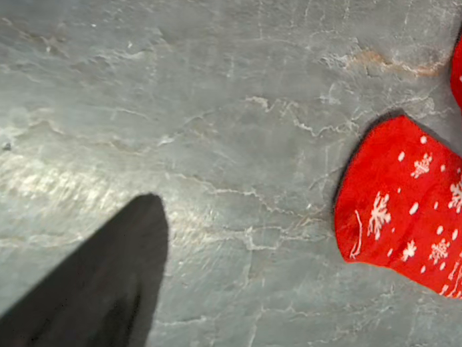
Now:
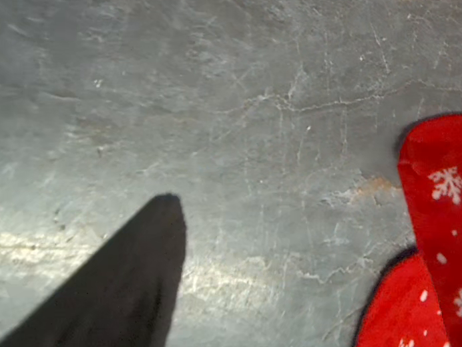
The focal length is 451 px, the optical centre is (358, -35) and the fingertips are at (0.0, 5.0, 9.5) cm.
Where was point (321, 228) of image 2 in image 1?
[318, 85]
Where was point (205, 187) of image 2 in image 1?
[222, 21]
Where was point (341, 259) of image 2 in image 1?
[332, 117]
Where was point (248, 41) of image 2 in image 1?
out of view
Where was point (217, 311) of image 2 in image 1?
[222, 139]
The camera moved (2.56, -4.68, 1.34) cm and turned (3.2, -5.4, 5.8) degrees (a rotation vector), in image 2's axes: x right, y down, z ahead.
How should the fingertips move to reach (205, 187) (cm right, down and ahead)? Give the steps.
Match in image 1: (222, 21)
Lens distortion: small, but non-square pixels can throw off triangulation
Depth: about 18.5 cm
Right of the camera: about -6.3 cm
Down from the camera: about 8.5 cm
Offset = (right, down, depth) - fingertips = (-6.3, 8.5, 18.5) - (0.0, 5.0, 9.5) = (-6.3, 3.5, 9.0) cm
Between the fingers? no
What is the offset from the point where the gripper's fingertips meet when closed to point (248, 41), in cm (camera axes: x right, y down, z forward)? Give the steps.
Match in image 1: out of view, so can't triangulate
Depth: about 19.2 cm
Right of the camera: about -4.7 cm
Down from the camera: about 3.0 cm
Offset = (right, down, depth) - fingertips = (-4.7, 3.0, 19.2) - (0.0, 5.0, 9.5) = (-4.7, -2.0, 9.7) cm
Between the fingers? no
